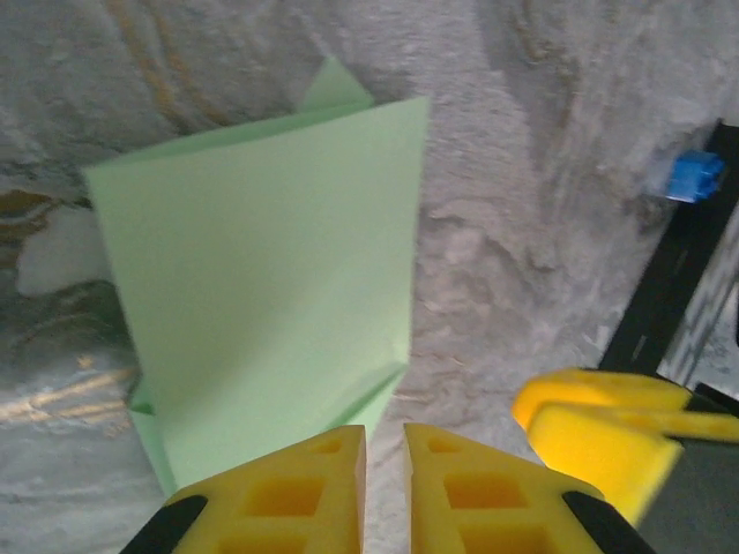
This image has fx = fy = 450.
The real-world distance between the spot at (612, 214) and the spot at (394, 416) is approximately 7.9 in.
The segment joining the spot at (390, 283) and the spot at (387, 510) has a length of 4.7 in.
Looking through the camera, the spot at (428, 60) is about 5.4 in away.
